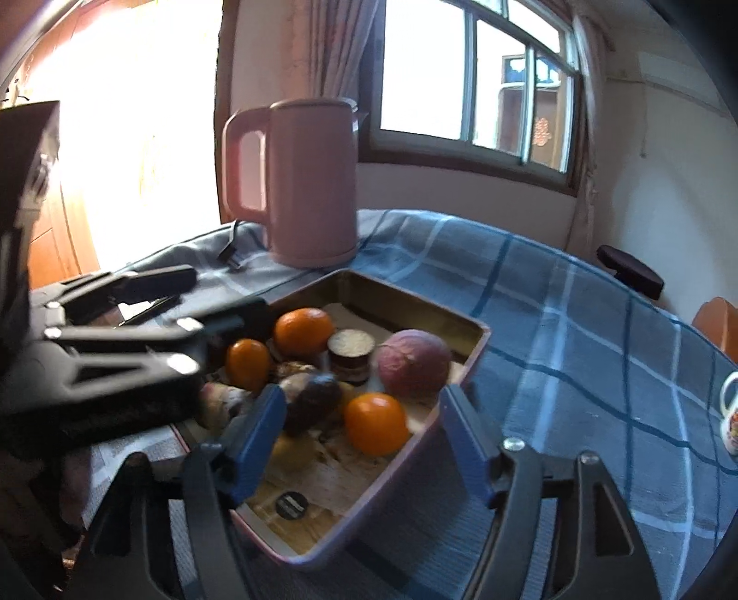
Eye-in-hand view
Camera distance of the dark brown fruit at (314, 402)?
[a] 6.8 centimetres
[b] 14.4 centimetres

b

Camera distance of the purple round fruit at (413, 365)?
[a] 62.3 centimetres
[b] 120.8 centimetres
[c] 16.6 centimetres
[d] 32.2 centimetres

c

Camera distance of the surface at (157, 153)?
[a] 191.9 centimetres
[b] 27.7 centimetres
[c] 52.9 centimetres
[d] 100.7 centimetres

d

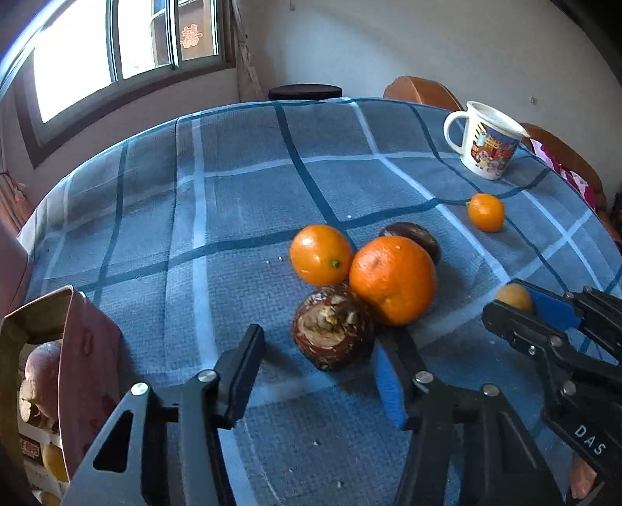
Camera distance of the wrinkled brown fruit at (334, 334)?
[a] 21.9 centimetres
[b] 10.0 centimetres
[c] 48.0 centimetres
[d] 4.6 centimetres

b

Camera distance of the large orange at (393, 280)?
[a] 10.6 centimetres
[b] 6.1 centimetres
[c] 3.5 centimetres

a

Camera distance of the surface at (395, 305)?
[a] 10.8 centimetres
[b] 6.2 centimetres

a

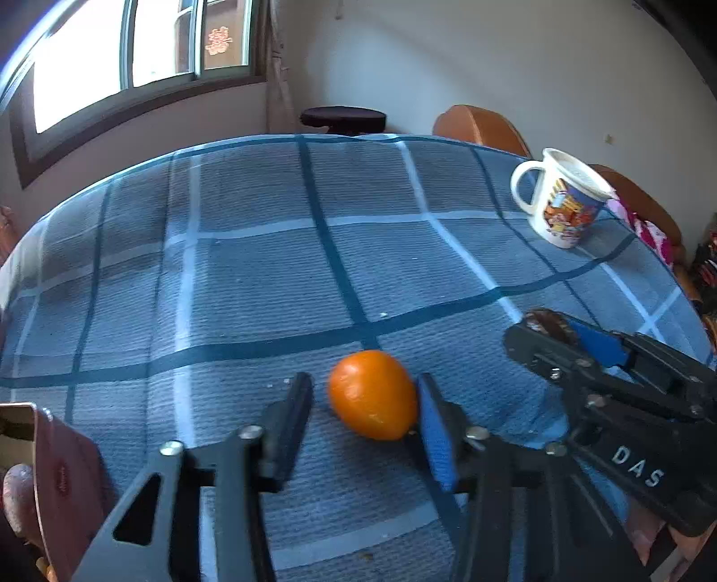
Camera distance of the small orange fruit at (372, 394)?
[a] 10.2 centimetres
[b] 17.4 centimetres
[c] 5.9 centimetres
[d] 3.5 centimetres

a

Camera distance of the checked tablecloth at (269, 269)?
[a] 33.4 centimetres
[b] 17.7 centimetres
[c] 62.9 centimetres
[d] 9.4 centimetres

b

Camera distance of the surface at (340, 387)?
[a] 7.2 centimetres
[b] 10.5 centimetres
[c] 15.5 centimetres

b

